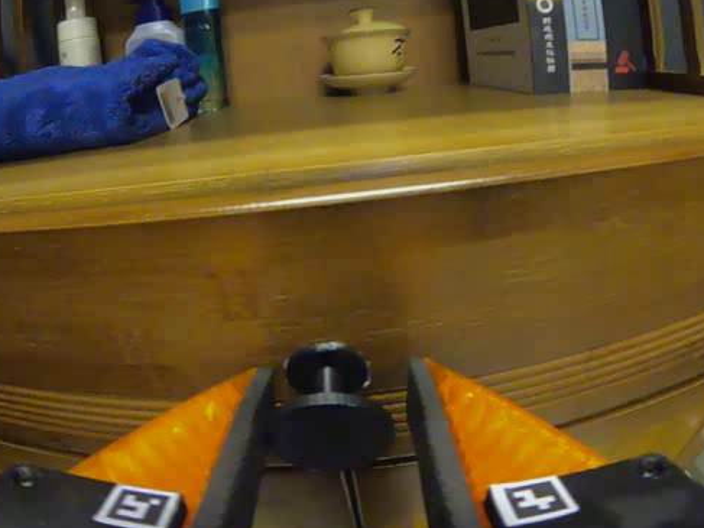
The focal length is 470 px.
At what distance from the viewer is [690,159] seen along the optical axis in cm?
15.3

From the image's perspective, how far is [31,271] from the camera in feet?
0.482

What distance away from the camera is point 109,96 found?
26.0cm

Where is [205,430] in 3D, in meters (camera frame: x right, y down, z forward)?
(-0.038, 0.053, 0.117)

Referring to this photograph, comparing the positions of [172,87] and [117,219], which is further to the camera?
[172,87]

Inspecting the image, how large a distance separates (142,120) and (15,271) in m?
0.180

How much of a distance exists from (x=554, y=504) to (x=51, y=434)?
0.732 feet

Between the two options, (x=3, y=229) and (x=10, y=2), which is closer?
(x=3, y=229)

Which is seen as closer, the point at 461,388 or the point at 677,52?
the point at 461,388

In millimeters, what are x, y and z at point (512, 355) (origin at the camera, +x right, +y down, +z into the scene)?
(63, 43, 178)

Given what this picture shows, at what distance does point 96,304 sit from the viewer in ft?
0.506

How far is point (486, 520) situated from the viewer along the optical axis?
0.253 feet

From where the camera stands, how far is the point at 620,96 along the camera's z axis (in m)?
0.285

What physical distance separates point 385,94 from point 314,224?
343mm

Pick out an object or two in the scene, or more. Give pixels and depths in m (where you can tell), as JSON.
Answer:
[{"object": "folded blue towel", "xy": [65, 104], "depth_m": 0.258}, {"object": "teal bottle", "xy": [203, 39], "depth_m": 0.438}, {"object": "white pump bottle", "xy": [75, 23], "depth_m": 0.417}, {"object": "saucer", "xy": [366, 83], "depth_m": 0.444}, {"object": "wooden countertop", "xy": [443, 145]}]

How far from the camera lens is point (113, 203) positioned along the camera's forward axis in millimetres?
143

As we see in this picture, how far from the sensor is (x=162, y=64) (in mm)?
327

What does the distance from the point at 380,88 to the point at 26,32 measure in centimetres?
40.3
